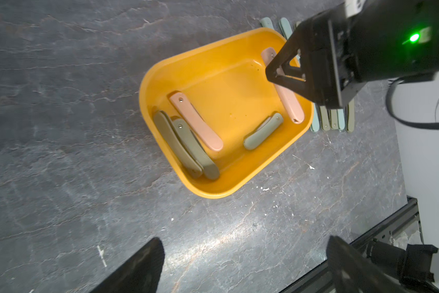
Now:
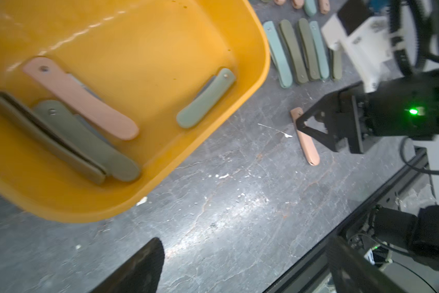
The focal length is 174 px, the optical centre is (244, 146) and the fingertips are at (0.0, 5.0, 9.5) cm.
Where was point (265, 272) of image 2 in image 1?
[285, 274]
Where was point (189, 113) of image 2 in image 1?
[252, 140]
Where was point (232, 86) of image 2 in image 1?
[280, 125]
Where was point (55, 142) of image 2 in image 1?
[181, 145]
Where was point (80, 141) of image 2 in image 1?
[192, 148]
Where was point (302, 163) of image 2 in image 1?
[319, 191]
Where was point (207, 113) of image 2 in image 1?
[262, 141]
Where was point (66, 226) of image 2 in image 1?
[169, 202]
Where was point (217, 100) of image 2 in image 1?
[270, 134]
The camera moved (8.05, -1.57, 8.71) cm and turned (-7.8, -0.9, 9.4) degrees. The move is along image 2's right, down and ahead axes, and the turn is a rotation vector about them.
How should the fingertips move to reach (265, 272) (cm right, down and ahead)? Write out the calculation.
Match in image 1: (285, 274)
Lens distortion: small
With the camera's turn undone = (285, 274) rotated by (7.8, 0.9, -9.4) degrees = (301, 233)
Disparity in y = 233 − 272 = -39 px
Pixels from centre = 233 − 146 = 87 px
Depth = (focal length × move down − pixels from centre × move ahead) ÷ disparity = (174 × (-1.57) − 87 × 8.71) ÷ (-39) = (-273.18 − 757.77) ÷ (-39) = -1030.95 ÷ (-39) = 26.4 cm
Right of the camera ≈ 3.3 cm
Down from the camera ≈ 17.9 cm
Offset = (right, down, depth) − fingertips = (3.3, 17.9, 26.4) − (0.0, 5.0, 9.5) = (3.3, 12.9, 16.9) cm
Between the fingers? no
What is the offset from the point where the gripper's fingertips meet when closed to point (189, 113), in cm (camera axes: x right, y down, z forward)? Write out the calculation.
Match in image 1: (252, 140)
Lens distortion: small
With the camera's turn undone = (252, 140) rotated by (7.8, 0.9, -9.4) degrees = (252, 115)
Disparity in x = 252 − 189 = 63 px
Pixels from centre = 252 − 244 = 8 px
Depth = (focal length × move right − pixels from centre × move ahead) ÷ disparity = (174 × 8.05 − 8 × 8.71) ÷ 63 = (1400.7 − 69.68) ÷ 63 = 1331.02 ÷ 63 = 21.1 cm
Right of the camera ≈ -6.7 cm
Down from the camera ≈ -3.7 cm
Offset = (right, down, depth) − fingertips = (-6.7, -3.7, 21.1) − (0.0, 5.0, 9.5) = (-6.7, -8.7, 11.6) cm
Between the fingers? no
